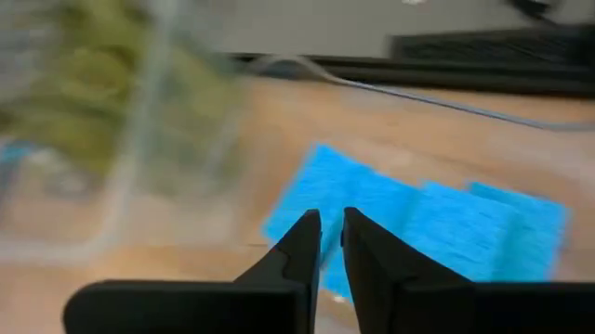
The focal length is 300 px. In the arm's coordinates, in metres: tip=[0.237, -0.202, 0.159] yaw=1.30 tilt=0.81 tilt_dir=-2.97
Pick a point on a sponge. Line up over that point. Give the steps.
Sponge: pixel (535, 235)
Going straight down, the gripper lands at: (392, 252)
Offset right in the image ~ 0.096 m
Offset up in the image ~ 0.006 m
Image right, in the arm's axes = (cos(yaw), sin(yaw)) = (cos(1.30), sin(1.30)) = (0.267, 0.964)
Image up, in the arm's axes = (-sin(yaw), cos(yaw)) = (-0.964, 0.267)
Move = offset right * image right + offset up * image up = 0.096 * (0.267, 0.964) + 0.006 * (-0.964, 0.267) = (0.020, 0.094) m
Goal = tip + move = (0.237, -0.202) + (0.020, 0.094) = (0.257, -0.108) m
Length of the move = sqrt(0.020**2 + 0.094**2) = 0.096 m
Lined up already (within 0.02 m)? 0.096 >= 0.02, so no
